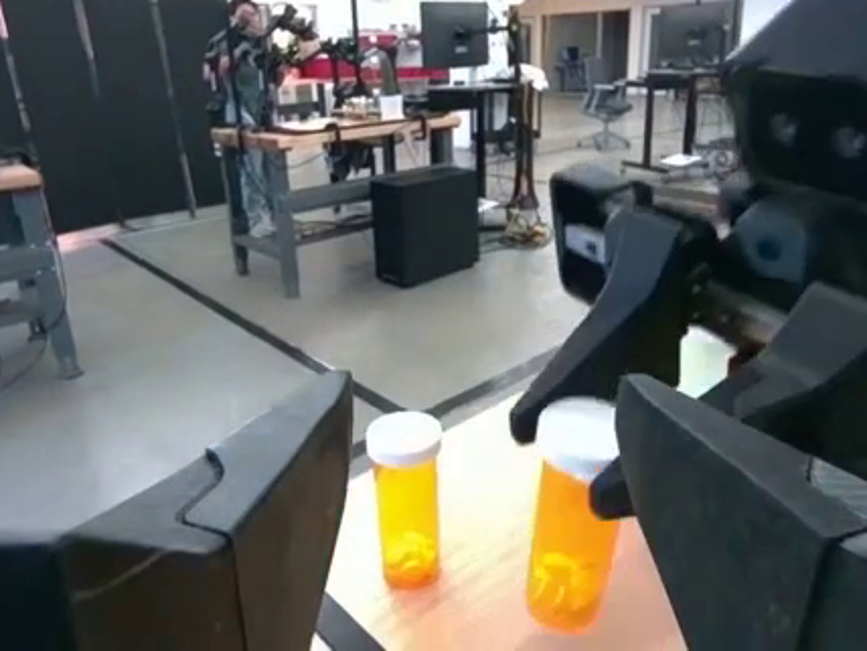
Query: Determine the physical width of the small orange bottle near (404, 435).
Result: 2.1 centimeters
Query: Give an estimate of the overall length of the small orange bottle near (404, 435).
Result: 6.5 centimeters
